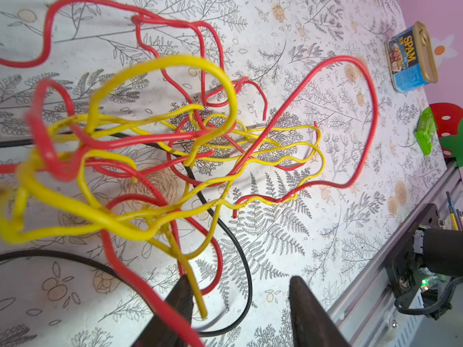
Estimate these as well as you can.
Physically, the Spam can at (x=409, y=46) is about 4 in in length.
The Spam can at (x=409, y=46) sits 15 in from the camera.
